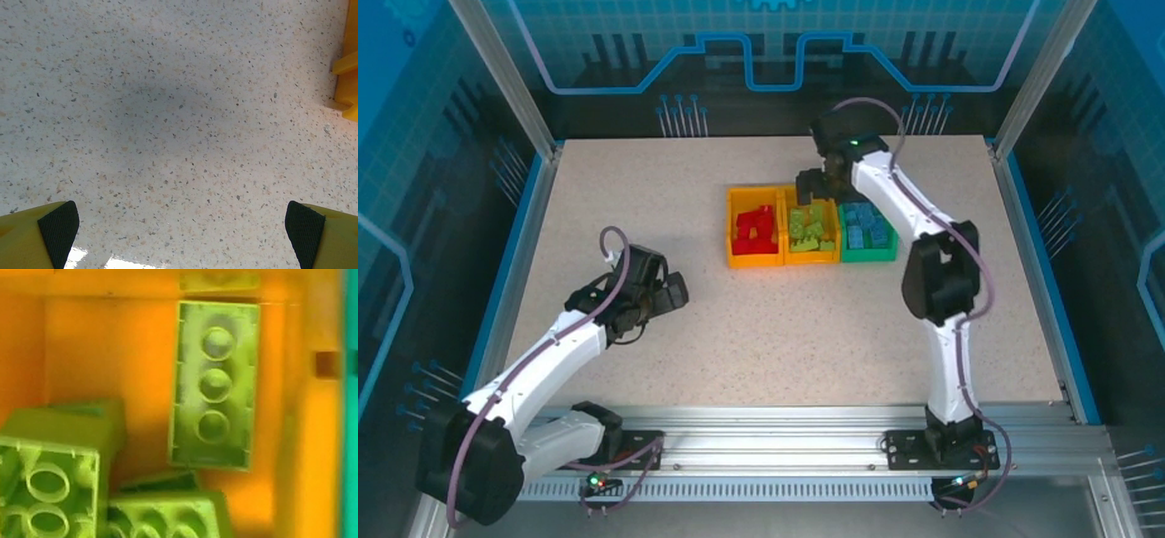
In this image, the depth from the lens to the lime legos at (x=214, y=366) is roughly 7.9 in.
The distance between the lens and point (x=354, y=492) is 5.1 in.
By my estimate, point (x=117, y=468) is 8.6 in from the camera.
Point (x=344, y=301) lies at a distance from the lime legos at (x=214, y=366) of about 3.1 in.
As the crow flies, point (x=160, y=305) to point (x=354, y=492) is 4.5 in.
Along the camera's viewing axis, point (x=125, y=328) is 8.4 in out.
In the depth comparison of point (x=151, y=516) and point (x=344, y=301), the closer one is point (x=344, y=301).
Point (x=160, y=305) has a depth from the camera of 8.3 in.
